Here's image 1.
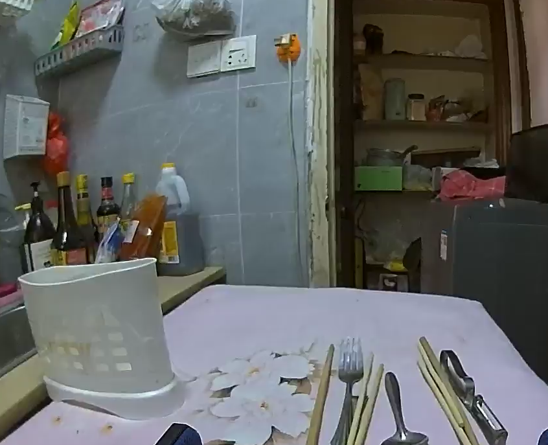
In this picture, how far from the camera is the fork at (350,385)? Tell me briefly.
Its depth is about 341mm.
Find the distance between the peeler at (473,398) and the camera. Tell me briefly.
Approximately 250mm.
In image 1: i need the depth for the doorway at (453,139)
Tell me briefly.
Looks like 1998mm.
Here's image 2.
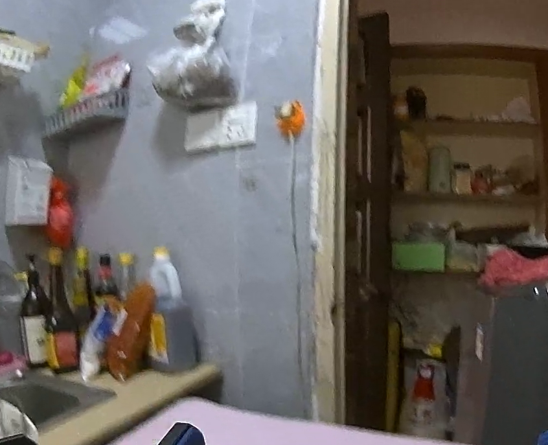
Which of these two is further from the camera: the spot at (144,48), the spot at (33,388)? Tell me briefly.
That would be the spot at (144,48).
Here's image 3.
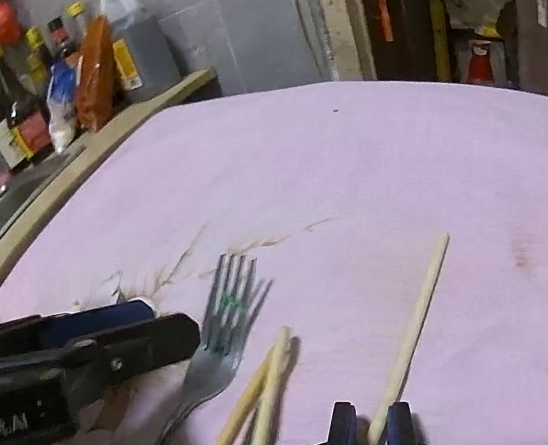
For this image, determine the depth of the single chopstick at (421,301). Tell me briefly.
Looks like 146mm.
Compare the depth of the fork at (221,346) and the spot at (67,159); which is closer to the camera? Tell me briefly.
That would be the fork at (221,346).
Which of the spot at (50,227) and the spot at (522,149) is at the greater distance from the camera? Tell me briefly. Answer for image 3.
The spot at (50,227), I'd say.
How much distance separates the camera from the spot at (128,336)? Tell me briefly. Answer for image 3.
Somewhere near 137mm.
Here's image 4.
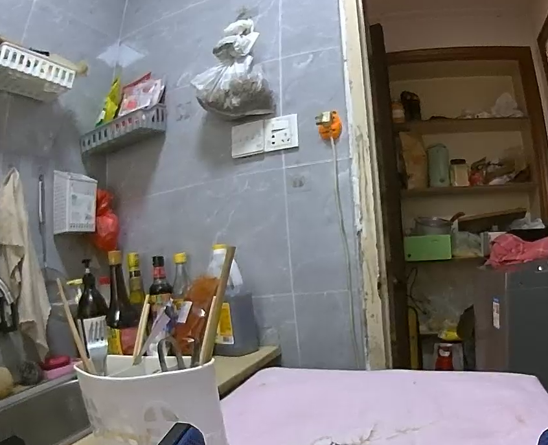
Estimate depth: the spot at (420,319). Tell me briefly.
The depth is 2011mm.
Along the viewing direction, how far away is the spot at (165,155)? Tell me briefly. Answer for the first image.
About 973mm from the camera.
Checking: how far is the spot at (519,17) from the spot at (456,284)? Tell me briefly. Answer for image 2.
Approximately 1551mm.
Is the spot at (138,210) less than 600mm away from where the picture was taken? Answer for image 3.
Yes.
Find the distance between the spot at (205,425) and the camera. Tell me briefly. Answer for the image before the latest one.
139mm.
